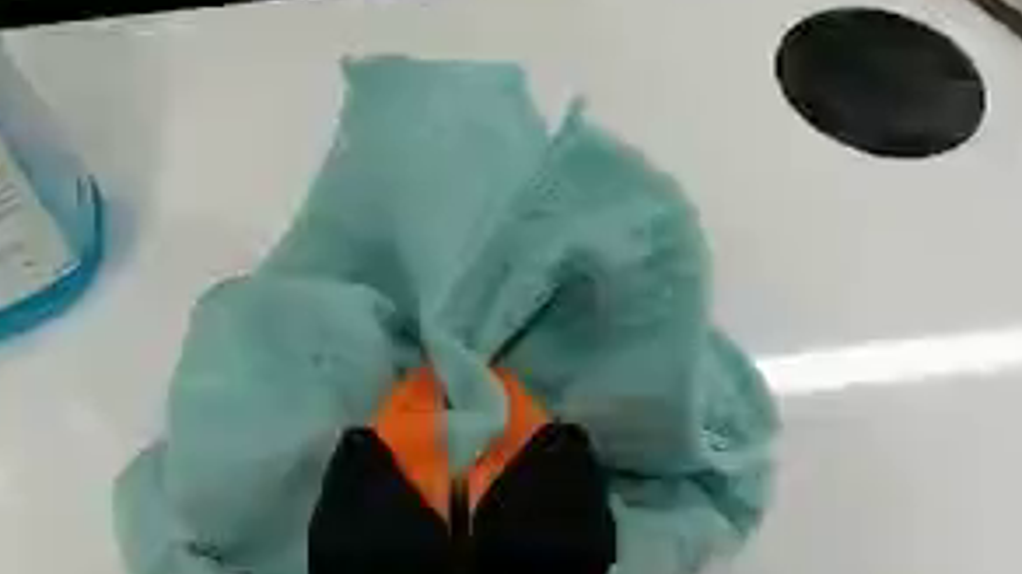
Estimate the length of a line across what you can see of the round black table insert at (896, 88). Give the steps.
Physical span ≈ 9.3 cm
Opposite edges: (785, 33), (979, 130)
Apparent span = sqrt((979 - 785)^2 + (130 - 33)^2) = 217 px
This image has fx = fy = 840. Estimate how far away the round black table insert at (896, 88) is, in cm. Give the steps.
Depth = focal length * physical span / apparent span = 840 * 9.3 / 217 = 36.0 cm
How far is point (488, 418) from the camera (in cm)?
14.7
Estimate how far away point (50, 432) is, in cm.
29.1
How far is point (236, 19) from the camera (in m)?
0.398
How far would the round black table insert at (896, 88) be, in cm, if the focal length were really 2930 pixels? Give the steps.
Depth = focal length * physical span / apparent span = 2930 * 9.3 / 217 = 125.6 cm
